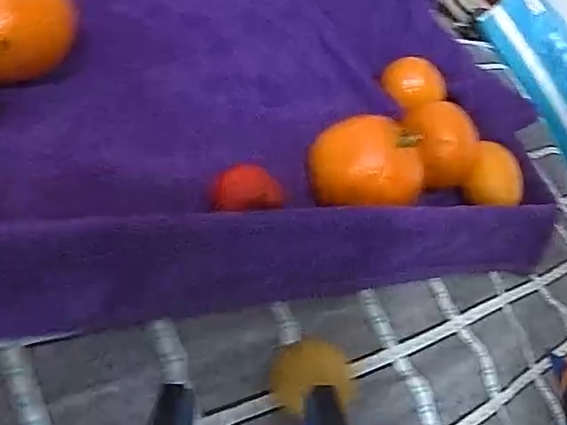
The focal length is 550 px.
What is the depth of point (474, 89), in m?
0.272
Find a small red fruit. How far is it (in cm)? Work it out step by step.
Location: (244, 188)
Endpoints: (212, 187), (281, 187)
Apparent size = 281 − 212 = 69 px
Physical size ≈ 2.1 cm
Distance from the camera = focal length × physical size / apparent size = 550 × 2.1 / 69 = 16.7 cm
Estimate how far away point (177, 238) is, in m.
0.131
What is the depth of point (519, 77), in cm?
37.5
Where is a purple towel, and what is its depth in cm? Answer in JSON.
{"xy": [234, 31], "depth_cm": 23.9}
